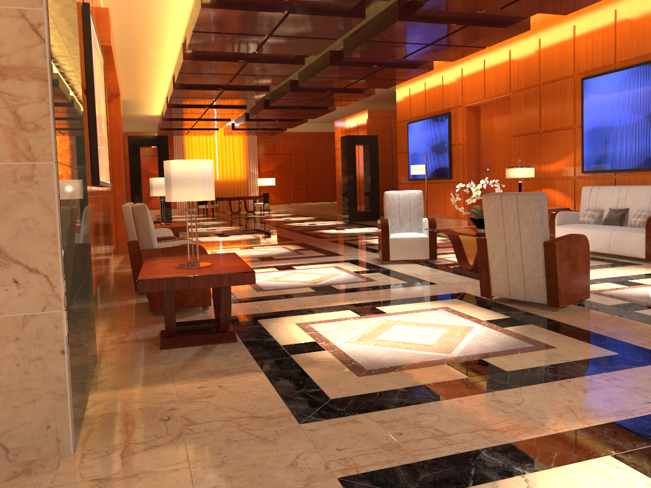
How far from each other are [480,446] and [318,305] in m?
2.84

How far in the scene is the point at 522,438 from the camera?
2327 mm

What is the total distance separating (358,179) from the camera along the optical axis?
63.5 ft

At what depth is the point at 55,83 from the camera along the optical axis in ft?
7.57

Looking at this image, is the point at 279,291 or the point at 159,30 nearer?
the point at 279,291

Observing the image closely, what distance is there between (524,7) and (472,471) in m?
6.68

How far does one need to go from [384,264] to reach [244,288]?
223cm

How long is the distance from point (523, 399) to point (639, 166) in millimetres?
6173

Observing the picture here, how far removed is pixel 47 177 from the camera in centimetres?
224

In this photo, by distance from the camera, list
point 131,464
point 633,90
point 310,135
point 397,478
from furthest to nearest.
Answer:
1. point 310,135
2. point 633,90
3. point 131,464
4. point 397,478

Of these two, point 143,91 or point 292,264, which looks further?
point 143,91

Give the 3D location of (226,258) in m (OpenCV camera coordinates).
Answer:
(-0.77, 0.28, 4.33)

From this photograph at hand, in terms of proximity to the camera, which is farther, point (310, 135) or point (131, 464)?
point (310, 135)

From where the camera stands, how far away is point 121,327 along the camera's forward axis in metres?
4.45

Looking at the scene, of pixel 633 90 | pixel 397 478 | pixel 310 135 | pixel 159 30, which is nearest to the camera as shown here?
pixel 397 478

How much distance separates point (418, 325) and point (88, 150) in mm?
2869

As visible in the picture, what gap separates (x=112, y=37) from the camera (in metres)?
6.80

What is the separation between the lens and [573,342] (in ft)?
12.0

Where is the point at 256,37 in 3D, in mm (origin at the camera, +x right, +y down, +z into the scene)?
(-1014, -2711, 8282)

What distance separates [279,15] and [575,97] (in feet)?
15.8

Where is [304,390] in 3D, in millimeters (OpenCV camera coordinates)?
(-112, 885, 2950)

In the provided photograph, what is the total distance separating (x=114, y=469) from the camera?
2.18m

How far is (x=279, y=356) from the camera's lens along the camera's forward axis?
3551 millimetres
